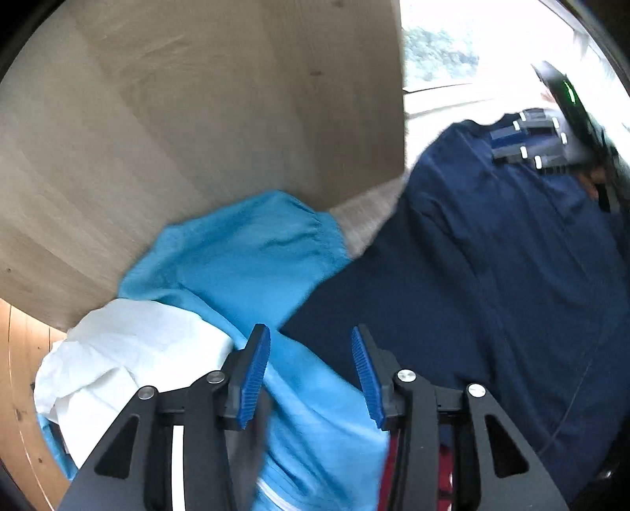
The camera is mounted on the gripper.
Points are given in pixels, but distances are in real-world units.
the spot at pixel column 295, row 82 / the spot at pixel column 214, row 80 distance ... 0.06 m
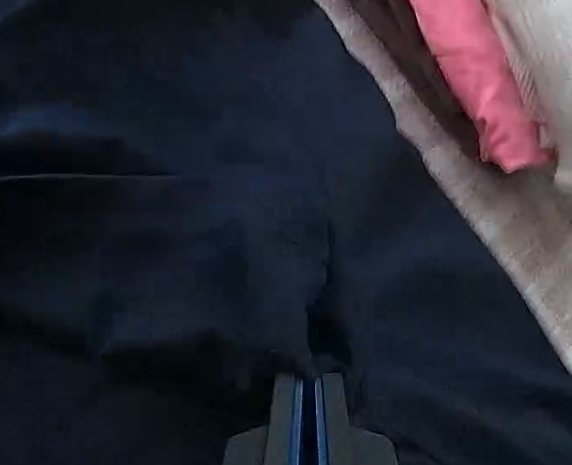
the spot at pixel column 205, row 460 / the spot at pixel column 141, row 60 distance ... 0.14 m
